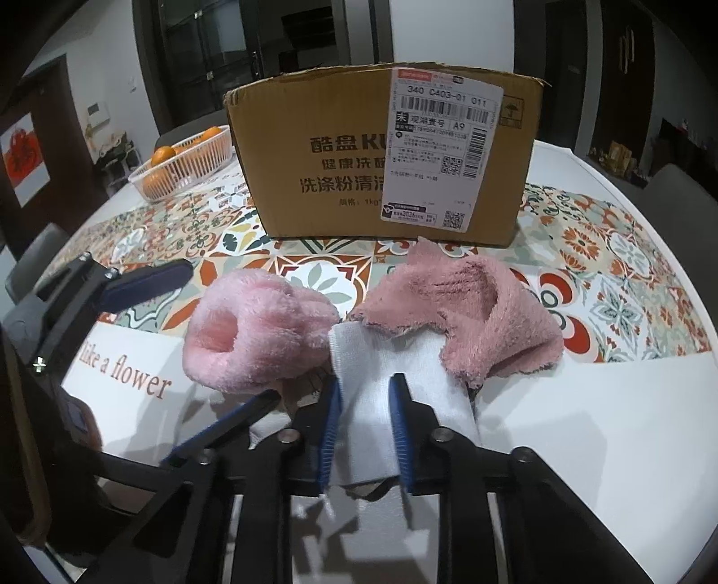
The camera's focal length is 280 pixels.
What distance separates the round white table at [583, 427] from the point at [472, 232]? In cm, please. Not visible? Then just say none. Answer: 17.2
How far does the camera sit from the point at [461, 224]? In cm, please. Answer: 20.8
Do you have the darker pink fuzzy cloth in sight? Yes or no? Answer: Yes
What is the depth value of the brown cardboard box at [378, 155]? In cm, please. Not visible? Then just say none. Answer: 17.4
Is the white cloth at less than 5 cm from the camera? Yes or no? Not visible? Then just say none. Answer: No
